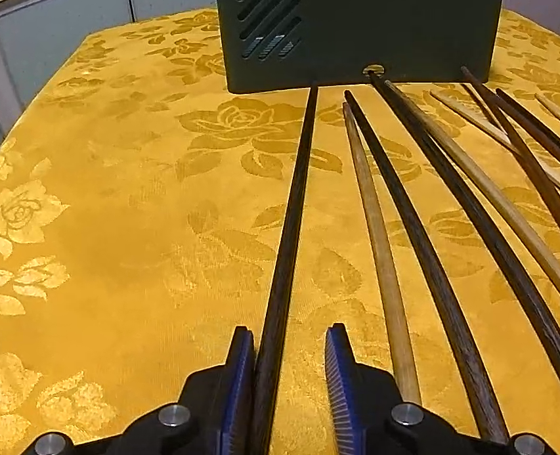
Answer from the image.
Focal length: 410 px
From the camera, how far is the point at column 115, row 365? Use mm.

~128 mm

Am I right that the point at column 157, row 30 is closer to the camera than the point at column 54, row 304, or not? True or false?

false

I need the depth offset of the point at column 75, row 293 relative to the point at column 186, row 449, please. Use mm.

~85 mm

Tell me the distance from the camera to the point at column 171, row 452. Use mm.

~65 mm

